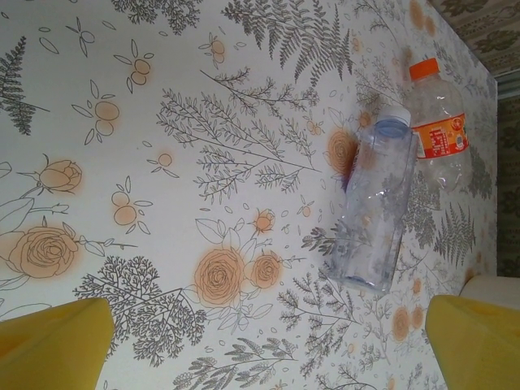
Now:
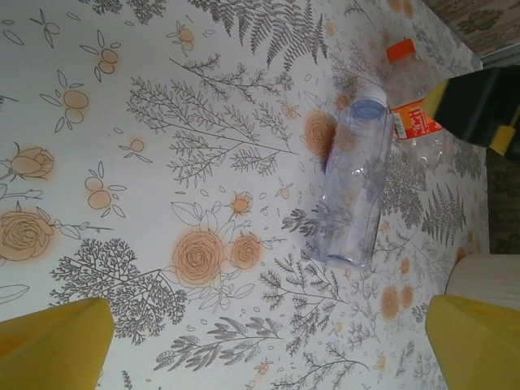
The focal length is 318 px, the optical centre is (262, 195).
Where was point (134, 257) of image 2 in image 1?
[157, 275]
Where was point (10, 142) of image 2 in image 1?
[39, 154]
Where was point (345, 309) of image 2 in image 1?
[358, 330]
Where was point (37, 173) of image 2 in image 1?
[65, 187]
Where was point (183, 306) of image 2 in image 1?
[202, 327]
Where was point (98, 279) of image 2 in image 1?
[120, 298]
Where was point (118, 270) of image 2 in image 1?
[140, 288]
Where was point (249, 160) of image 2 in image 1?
[273, 177]
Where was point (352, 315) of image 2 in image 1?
[364, 336]
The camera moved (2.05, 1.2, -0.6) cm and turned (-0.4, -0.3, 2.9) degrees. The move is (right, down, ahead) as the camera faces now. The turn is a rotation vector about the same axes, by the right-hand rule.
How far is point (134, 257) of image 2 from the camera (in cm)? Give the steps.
In image 1: (157, 275)
Lens distortion: small
With the camera's turn undone = (157, 275) rotated by (0.4, 0.3, -2.9) degrees = (163, 278)
Disparity in x = 163 − 134 = 29 px
Pixels from centre = 163 − 262 = -99 px
Depth = (focal length × move right − pixels from centre × move ahead) / disparity = (318 × 2.05 − (-99) × (-0.6)) / 29 = (651.9 − 59.4) / 29 = 592.5 / 29 = 20.4 cm
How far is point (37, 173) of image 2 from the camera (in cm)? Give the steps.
In image 1: (65, 187)
Lens distortion: small
With the camera's turn undone = (65, 187) rotated by (0.4, 0.3, -2.9) degrees = (67, 195)
Disparity in x = 67 − 37 = 30 px
Pixels from centre = 67 − 262 = -195 px
Depth = (focal length × move right − pixels from centre × move ahead) / disparity = (318 × 2.05 − (-195) × (-0.6)) / 30 = (651.9 − 117) / 30 = 534.9 / 30 = 17.8 cm
